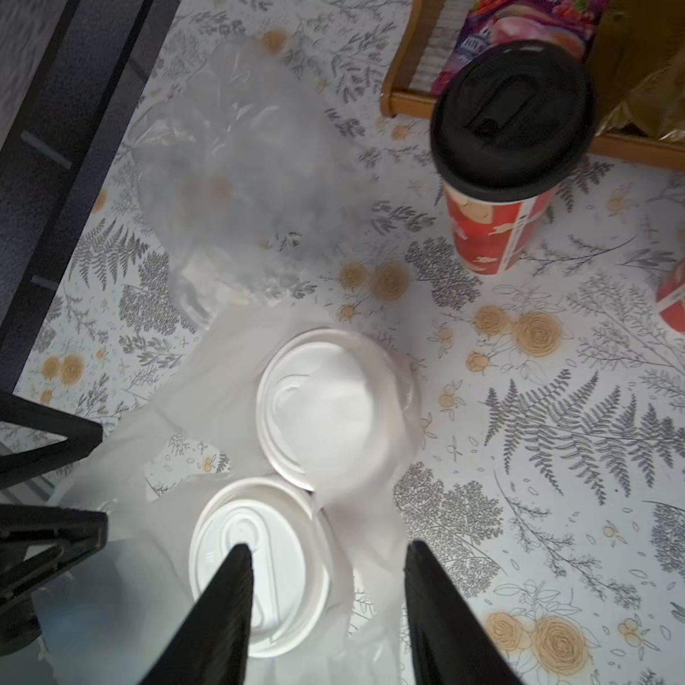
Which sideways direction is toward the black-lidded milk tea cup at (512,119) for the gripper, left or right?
right
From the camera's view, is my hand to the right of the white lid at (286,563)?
Yes
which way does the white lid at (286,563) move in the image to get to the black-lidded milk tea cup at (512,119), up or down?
up
